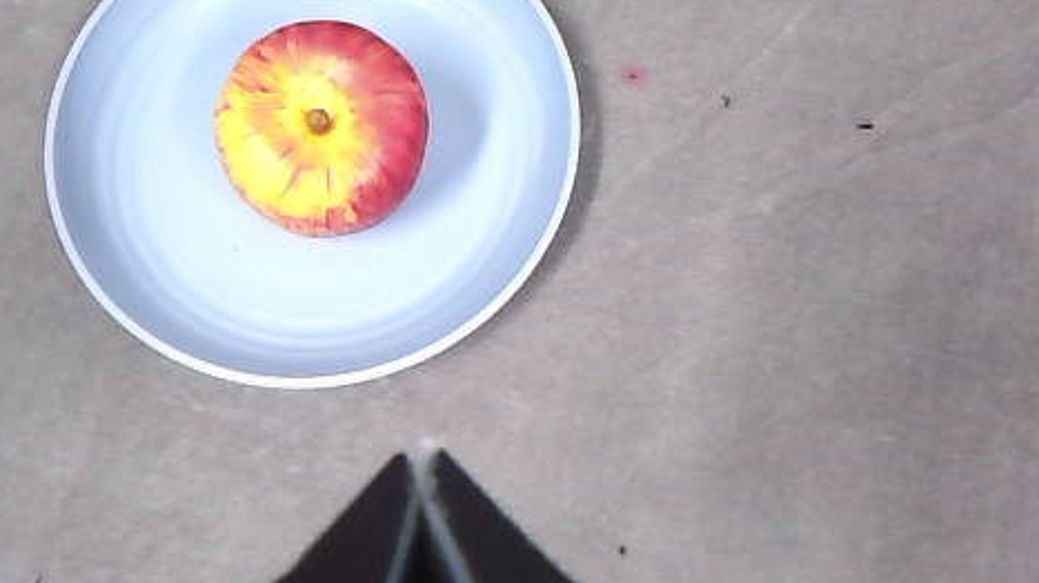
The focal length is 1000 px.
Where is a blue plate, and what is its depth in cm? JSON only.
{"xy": [245, 299], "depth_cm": 38.1}
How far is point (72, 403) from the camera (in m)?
0.37
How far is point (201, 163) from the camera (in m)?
0.40
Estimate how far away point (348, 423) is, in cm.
36.5
